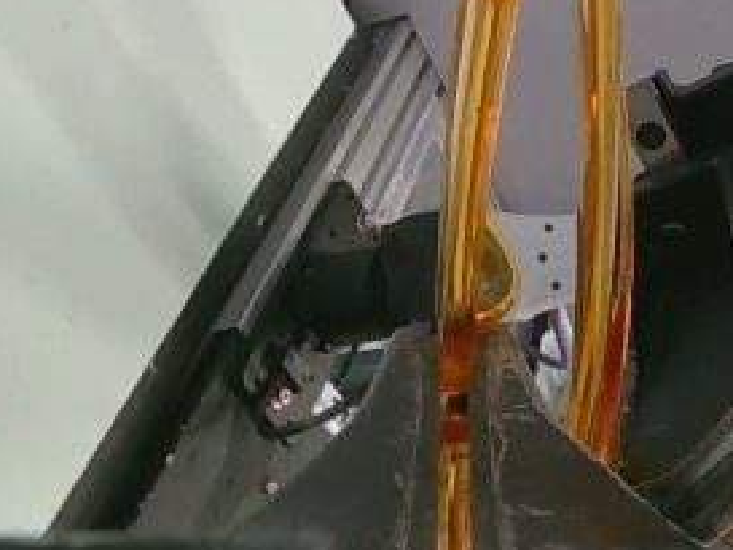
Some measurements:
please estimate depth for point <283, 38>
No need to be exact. About 0.76m
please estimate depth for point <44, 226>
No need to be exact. About 0.55m
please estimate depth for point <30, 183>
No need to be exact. About 0.55m
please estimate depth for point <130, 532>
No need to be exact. About 0.57m
